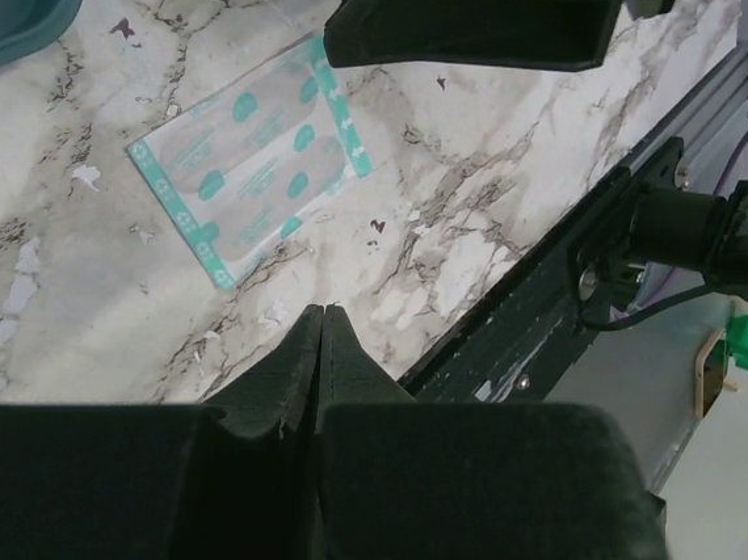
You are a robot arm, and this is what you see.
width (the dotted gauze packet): 2.5 in
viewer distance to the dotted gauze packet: 7.8 in
